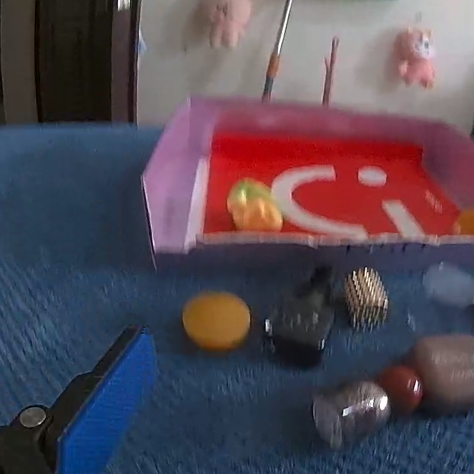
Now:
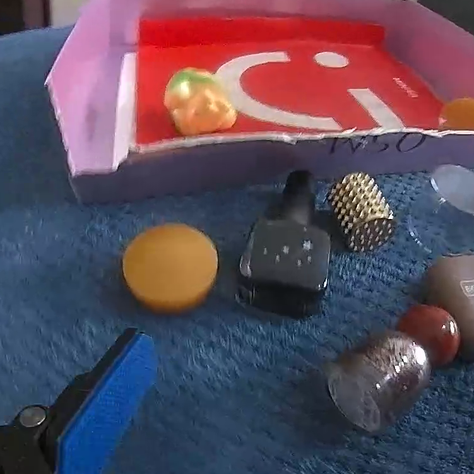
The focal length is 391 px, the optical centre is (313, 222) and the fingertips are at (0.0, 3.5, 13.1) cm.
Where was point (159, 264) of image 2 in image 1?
[209, 318]
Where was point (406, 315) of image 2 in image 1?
[383, 374]
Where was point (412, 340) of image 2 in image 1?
[379, 389]
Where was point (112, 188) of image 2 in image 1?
[181, 262]
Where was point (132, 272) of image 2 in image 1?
[188, 322]
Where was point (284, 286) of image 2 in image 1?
[298, 344]
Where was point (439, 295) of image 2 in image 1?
[416, 363]
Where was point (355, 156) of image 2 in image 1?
[369, 257]
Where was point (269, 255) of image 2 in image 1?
[286, 320]
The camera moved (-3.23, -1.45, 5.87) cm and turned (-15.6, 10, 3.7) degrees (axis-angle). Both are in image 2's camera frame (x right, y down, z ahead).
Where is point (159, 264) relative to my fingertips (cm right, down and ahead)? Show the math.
Match in image 1: (209, 318)
Lens distortion: too large to triangulate
Estimated depth ≈ 13.9 cm
Right of the camera ≈ -5.8 cm
Down from the camera ≈ 1.6 cm
From the fingertips = (right, down, depth) − fingertips = (-5.8, 1.6, 13.9) − (0.0, 3.5, 13.1) = (-5.8, -1.9, 0.8) cm
Is that point where the fingertips would close? no
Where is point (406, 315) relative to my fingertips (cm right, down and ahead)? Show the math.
Match in image 1: (383, 374)
Lens distortion: significant, but it mostly cancels in the depth
With the camera's turn undone = (383, 374) rotated by (15.6, -10, -3.7) degrees = (317, 257)
Shift in x = 317 − 406 = -89 px
Pixels from centre = 317 − 313 = 4 px
Depth = (focal length × move right − pixels from centre × move ahead) ÷ shift = (391 × (-3.23) − 4 × 5.87) ÷ (-89) = (-1262.93 − 23.48) ÷ (-89) = -1286.41 ÷ (-89) = 14.5 cm
Right of the camera ≈ 3.6 cm
Down from the camera ≈ 3.6 cm
From the fingertips = (right, down, depth) − fingertips = (3.6, 3.6, 14.5) − (0.0, 3.5, 13.1) = (3.6, 0.1, 1.4) cm
Is that point where the fingertips would close? maybe
